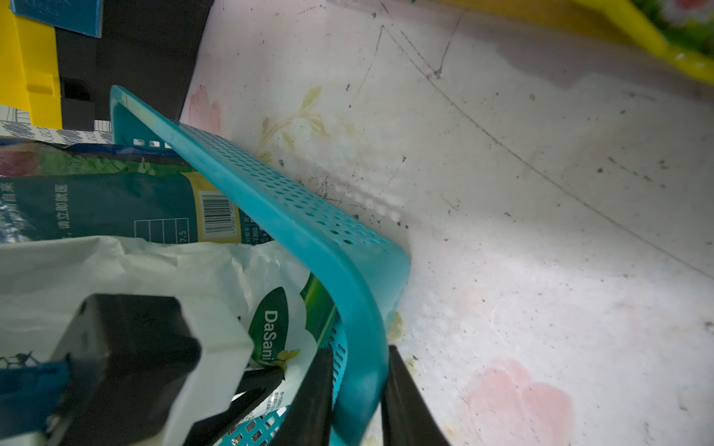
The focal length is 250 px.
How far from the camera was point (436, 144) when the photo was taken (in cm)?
15.8

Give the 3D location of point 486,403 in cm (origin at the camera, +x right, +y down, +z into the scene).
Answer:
(8.4, 10.9, 15.7)

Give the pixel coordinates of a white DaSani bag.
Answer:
(154, 262)

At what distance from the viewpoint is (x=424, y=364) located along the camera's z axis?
182 mm

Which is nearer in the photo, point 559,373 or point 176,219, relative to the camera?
point 559,373

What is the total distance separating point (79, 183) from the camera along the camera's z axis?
0.164 meters

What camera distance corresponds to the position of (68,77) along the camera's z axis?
28.5 centimetres

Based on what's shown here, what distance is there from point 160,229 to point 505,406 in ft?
0.836

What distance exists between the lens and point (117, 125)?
0.258 metres

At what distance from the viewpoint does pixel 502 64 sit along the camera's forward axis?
131 mm

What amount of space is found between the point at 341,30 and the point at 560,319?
0.226 meters

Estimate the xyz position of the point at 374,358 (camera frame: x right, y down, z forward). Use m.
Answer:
(0.006, 0.039, 0.074)

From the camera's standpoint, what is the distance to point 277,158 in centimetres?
26.1

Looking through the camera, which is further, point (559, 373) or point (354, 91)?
point (354, 91)

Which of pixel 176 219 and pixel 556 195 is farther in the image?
pixel 176 219

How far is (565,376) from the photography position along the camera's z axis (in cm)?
13.0

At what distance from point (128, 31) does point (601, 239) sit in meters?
0.454

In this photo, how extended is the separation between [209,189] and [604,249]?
256 mm
